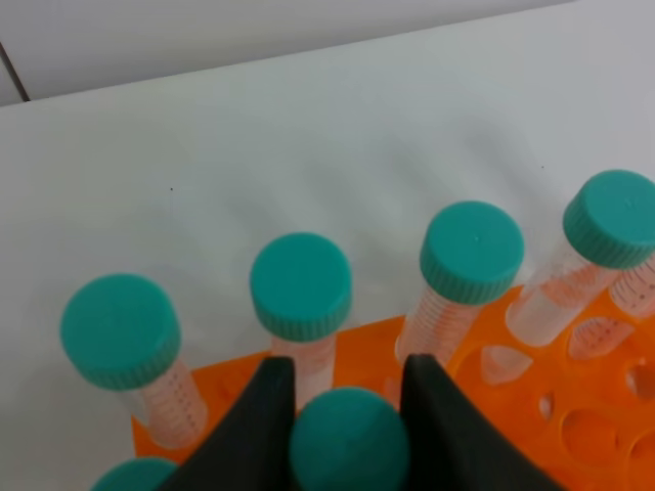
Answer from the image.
the depth at the test tube at (348, 444)? Use cm. Format: JSON -> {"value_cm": 9.9}
Between the test tube at (348, 444) and the surface at (263, 294), how far is it? Use cm. Format: JSON -> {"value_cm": 3.1}
What's the distance from my viewpoint to the surface at (338, 449)? Use cm. Format: JSON -> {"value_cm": 9.8}
I need to know if the surface at (517, 214) is closer than 52 centimeters to the camera. Format: JSON -> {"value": true}
Please tell me the depth of the surface at (263, 294) as seen from the camera. Use cm. Format: JSON -> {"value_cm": 11.5}
So how far away from us is the surface at (408, 342) in this picture? Use cm. Format: JSON -> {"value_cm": 15.7}
Given 10 centimeters, is the surface at (95, 215) nearer the camera than that? Format: JSON -> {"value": false}
